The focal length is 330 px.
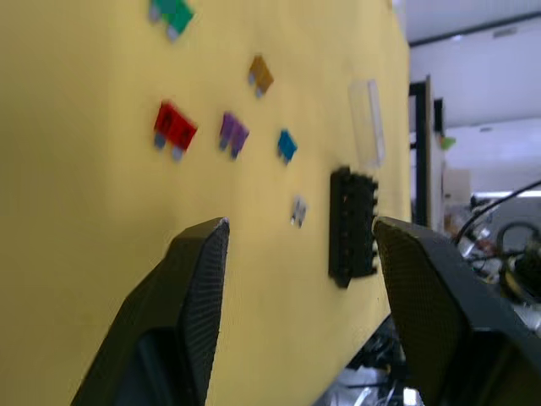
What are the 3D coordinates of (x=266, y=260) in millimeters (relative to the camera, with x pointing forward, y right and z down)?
(201, -2, 38)

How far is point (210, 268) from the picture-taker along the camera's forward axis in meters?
0.074

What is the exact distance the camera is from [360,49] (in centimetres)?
40.8

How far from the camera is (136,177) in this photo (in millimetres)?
125

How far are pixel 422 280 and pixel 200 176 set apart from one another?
112mm

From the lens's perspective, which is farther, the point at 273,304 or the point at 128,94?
the point at 273,304

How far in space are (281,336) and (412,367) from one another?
148mm

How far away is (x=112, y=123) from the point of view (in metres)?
0.118

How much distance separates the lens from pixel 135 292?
2.51 inches

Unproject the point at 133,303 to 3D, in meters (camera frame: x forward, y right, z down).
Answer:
(0.061, -0.026, 0.020)

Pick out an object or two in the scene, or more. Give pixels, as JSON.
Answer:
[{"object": "clear cover", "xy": [364, 123]}]

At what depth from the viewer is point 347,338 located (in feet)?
1.039

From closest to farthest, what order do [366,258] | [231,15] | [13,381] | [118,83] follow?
1. [13,381]
2. [118,83]
3. [231,15]
4. [366,258]

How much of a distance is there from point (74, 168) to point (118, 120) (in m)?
0.025

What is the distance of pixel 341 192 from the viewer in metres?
0.288

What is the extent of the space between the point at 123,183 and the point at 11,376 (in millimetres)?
65

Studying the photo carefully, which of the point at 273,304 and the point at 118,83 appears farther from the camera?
the point at 273,304

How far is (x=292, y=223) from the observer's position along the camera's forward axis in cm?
23.3
